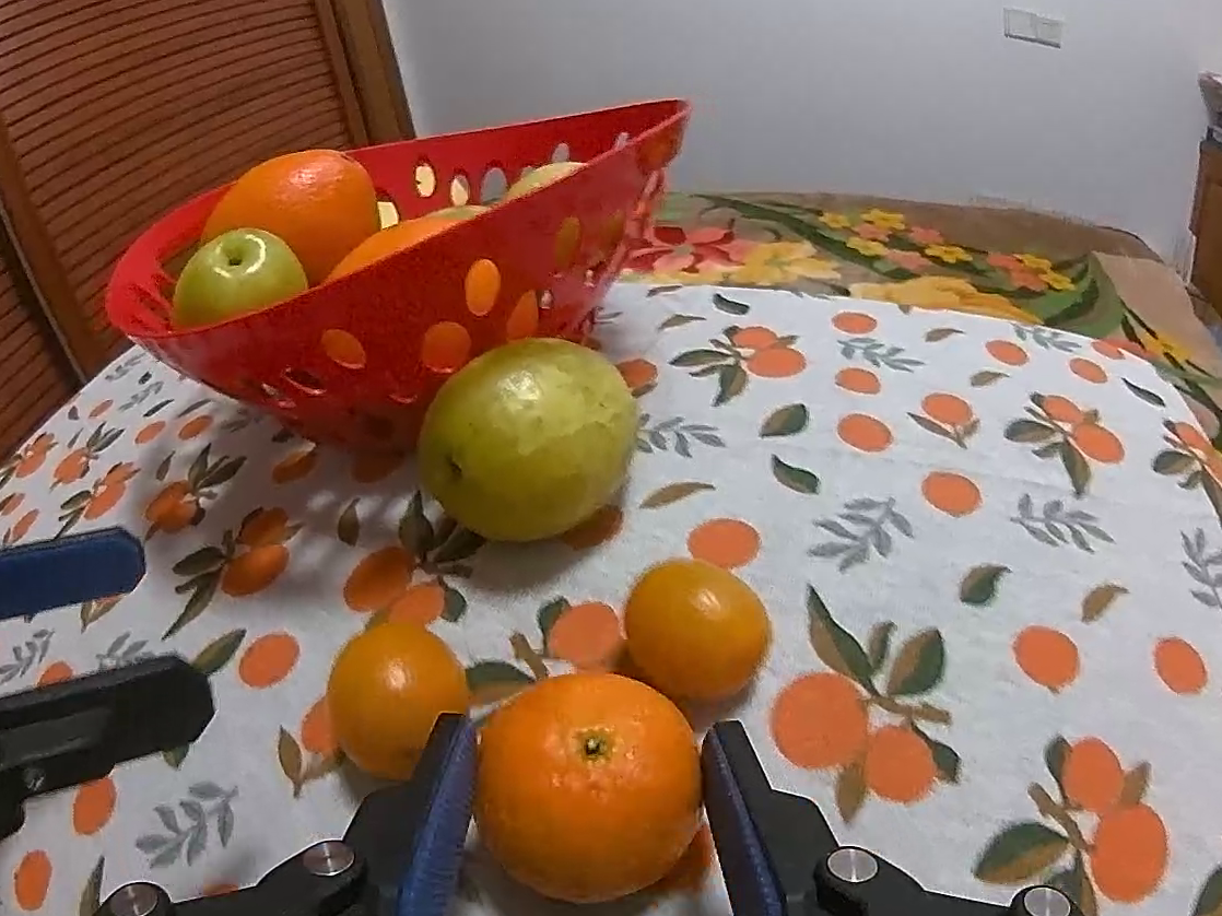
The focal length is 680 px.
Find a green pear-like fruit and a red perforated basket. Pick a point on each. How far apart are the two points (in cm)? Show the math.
Green pear-like fruit: pixel (529, 434), depth ≈ 17.3 cm
Red perforated basket: pixel (347, 360), depth ≈ 17.9 cm
Offset in the image plane ≈ 5.9 cm
Depth offset = 17.9 − 17.3 = 0.6 cm
Distance = √(offset in the image plane² + depth offset²) = √(5.9² + 0.6²) = 5.9 cm
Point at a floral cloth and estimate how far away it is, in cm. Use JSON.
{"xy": [1040, 661], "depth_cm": 15.1}
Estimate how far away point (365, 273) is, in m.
0.149
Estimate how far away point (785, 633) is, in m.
0.173
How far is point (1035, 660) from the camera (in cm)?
15.1
